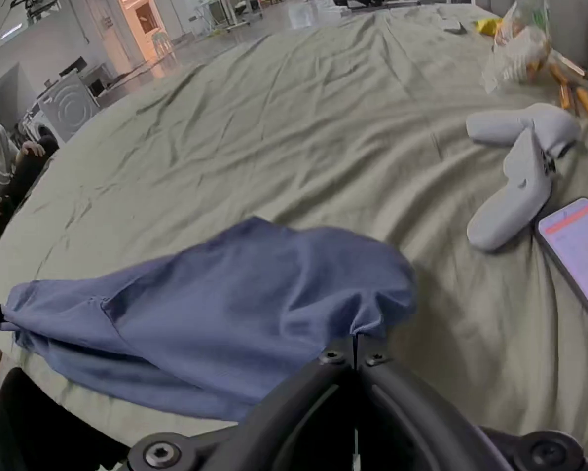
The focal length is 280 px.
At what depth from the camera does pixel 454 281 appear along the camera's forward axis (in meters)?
0.183

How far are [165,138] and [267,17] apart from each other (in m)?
5.515

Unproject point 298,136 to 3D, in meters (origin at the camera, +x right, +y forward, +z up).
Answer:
(0.002, 0.356, 0.131)

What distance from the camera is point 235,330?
0.573 ft

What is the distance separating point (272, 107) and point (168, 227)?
252mm

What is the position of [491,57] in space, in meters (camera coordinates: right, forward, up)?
(0.280, 0.285, 0.270)

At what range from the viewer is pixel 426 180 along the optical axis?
0.243 meters

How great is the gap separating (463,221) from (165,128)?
1.929 ft

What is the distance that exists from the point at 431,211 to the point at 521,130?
150 millimetres

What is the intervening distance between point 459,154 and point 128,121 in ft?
2.814

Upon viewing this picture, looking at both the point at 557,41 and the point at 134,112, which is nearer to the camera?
the point at 557,41

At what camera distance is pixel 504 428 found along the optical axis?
114mm

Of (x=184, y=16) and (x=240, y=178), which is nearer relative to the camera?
(x=240, y=178)

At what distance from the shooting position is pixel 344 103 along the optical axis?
0.373 meters

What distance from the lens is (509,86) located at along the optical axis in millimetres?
288

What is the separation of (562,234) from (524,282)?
0.061m

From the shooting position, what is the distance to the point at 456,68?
0.353 metres

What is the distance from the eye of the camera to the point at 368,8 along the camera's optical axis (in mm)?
2757

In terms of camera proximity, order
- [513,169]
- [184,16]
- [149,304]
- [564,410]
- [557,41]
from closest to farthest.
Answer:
[564,410] < [513,169] < [149,304] < [557,41] < [184,16]

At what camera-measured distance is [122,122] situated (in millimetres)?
744

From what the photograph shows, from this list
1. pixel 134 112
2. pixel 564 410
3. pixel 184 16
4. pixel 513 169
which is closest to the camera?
pixel 564 410

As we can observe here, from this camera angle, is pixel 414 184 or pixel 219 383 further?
pixel 414 184

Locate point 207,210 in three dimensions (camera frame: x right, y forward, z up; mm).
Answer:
(-104, 328, 28)
